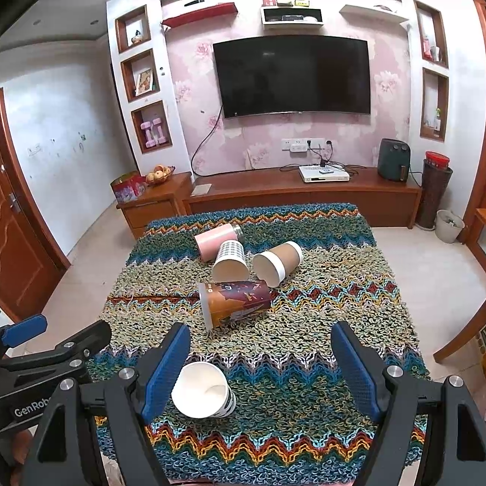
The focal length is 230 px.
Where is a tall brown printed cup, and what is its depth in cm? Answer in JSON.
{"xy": [234, 303], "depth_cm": 36.3}
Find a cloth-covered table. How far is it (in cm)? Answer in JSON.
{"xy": [333, 430], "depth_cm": 25.0}
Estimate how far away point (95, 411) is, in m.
0.055
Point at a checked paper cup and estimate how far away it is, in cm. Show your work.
Pixel: (231, 260)
Opposite edges: (214, 261), (245, 259)
Size in the image = √((245 − 214)² + (261 − 259)²) = 31 px
Physical size ≈ 5.8 cm
Distance = focal length × physical size ÷ size in the image = 230 × 5.8 ÷ 31 = 43.0 cm
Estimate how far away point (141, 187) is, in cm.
143.5
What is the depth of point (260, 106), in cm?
136.8
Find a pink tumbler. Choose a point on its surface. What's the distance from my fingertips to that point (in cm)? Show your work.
Where the fingertips would meet: pixel (263, 327), depth ≈ 12.9 cm
Pink tumbler: pixel (215, 241), depth ≈ 50.4 cm
Ahead = object depth − fingertip depth = 50.4 − 12.9 = 37.5 cm
Right of the fingertips ≈ -10.3 cm
Down from the fingertips ≈ -8.7 cm
Distance = √(ahead² + right² + down²) = √(37.5² + (-10.3)² + (-8.7)²) = 39.9 cm
